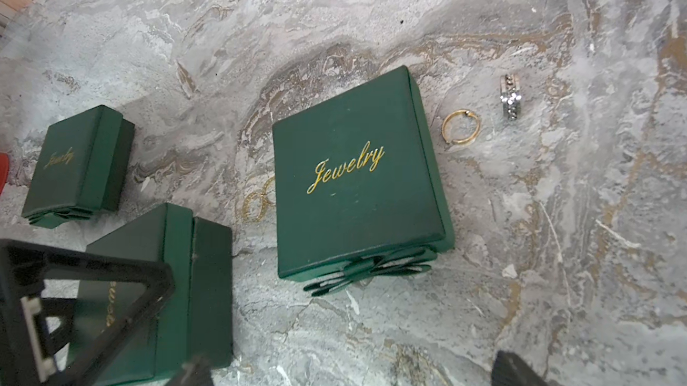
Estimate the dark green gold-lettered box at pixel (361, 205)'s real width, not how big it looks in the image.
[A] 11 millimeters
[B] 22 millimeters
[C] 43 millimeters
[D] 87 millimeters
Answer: [D] 87 millimeters
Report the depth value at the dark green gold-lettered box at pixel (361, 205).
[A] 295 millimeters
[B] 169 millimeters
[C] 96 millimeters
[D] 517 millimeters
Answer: [B] 169 millimeters
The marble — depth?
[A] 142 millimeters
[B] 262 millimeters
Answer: [A] 142 millimeters
